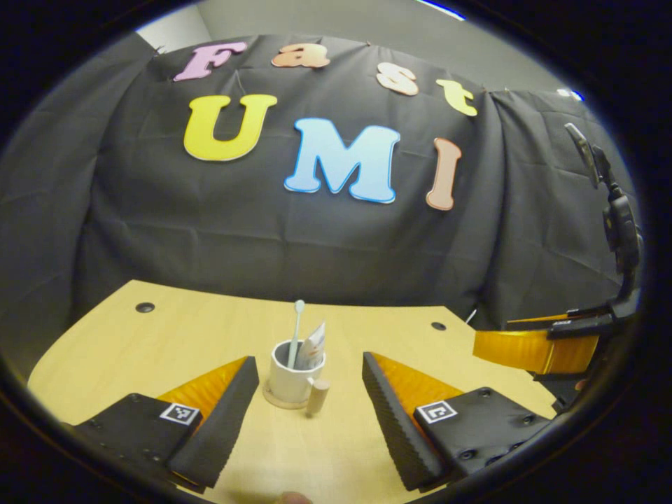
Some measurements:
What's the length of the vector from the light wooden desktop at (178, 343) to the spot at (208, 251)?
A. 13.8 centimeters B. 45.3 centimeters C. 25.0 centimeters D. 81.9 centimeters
B.
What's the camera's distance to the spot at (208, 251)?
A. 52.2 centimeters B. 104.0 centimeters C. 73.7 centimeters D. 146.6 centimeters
C.
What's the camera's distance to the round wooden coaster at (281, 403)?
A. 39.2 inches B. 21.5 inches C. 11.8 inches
C.
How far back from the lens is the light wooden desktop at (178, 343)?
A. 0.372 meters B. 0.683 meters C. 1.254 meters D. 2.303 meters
A.
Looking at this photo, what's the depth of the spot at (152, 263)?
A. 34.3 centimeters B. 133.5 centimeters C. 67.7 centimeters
C.
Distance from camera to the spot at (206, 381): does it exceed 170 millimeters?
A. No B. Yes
A.
